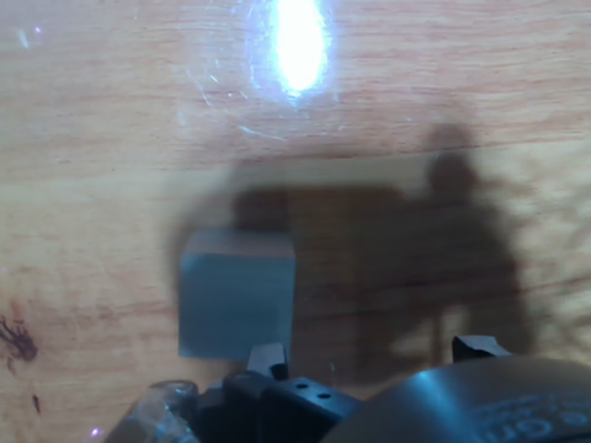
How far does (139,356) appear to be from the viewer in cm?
35.7

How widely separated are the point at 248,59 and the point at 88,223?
0.456 feet

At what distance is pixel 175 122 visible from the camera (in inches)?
12.95

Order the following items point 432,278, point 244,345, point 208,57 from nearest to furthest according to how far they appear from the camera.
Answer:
point 244,345
point 208,57
point 432,278

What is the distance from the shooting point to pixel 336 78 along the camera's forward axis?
32.9 cm

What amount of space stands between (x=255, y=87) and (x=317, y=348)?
0.555 feet

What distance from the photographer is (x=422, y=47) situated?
32.8 cm

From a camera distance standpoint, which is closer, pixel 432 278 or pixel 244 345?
pixel 244 345

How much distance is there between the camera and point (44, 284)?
0.345 m

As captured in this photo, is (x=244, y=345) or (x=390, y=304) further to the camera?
(x=390, y=304)

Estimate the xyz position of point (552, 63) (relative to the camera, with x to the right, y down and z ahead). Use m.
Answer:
(0.149, -0.092, 0.333)

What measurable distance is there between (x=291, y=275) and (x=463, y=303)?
5.21 inches

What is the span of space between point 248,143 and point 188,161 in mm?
37

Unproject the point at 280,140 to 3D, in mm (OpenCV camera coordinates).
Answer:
(-9, -48, 334)

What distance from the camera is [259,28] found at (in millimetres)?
321

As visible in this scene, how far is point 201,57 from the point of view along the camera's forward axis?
1.057 feet

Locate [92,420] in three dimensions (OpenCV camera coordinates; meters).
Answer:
(-0.134, 0.132, 0.365)

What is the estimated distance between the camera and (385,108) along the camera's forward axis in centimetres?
33.3

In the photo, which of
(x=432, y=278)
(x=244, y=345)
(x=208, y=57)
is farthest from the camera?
(x=432, y=278)

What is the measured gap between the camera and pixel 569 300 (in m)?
0.363

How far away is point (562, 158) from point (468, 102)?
67mm

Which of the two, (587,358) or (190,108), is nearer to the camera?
(190,108)

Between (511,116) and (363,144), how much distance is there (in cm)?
8.8
